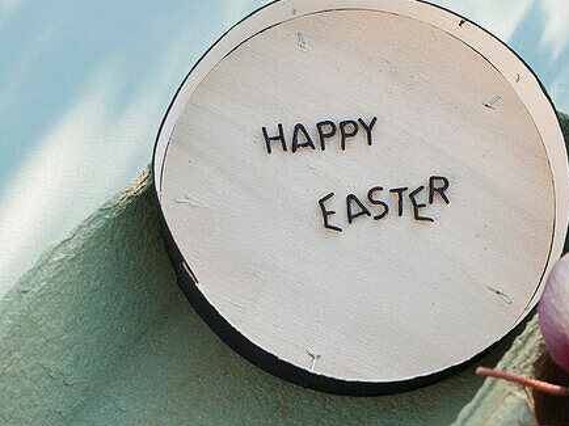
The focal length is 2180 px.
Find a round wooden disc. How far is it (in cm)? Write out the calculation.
Pixel: (361, 189)
Opposite edges: (159, 134), (560, 244)
Span in pixels = √((560 - 159)² + (244 - 134)²) = 416 px
Physical span ≈ 11.0 cm
Depth = focal length · physical span / span in pixels = 2180 · 11.0 / 416 = 57.6 cm
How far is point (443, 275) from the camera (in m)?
0.576
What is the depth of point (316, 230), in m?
0.576
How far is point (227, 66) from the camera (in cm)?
57.9
